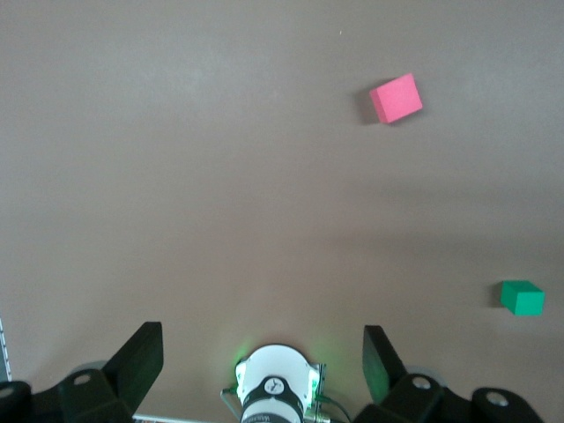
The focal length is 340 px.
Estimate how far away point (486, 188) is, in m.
0.641
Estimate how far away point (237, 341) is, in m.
0.761
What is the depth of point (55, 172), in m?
0.681
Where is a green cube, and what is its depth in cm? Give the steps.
Position in the image: (522, 297)
Edges: (522, 280), (522, 315)
Span in pixels = 315 − 280 = 35 px
Real span ≈ 6.8 cm
Distance from the camera = focal length × real span / span in pixels = 340 × 6.8 / 35 = 66.1 cm
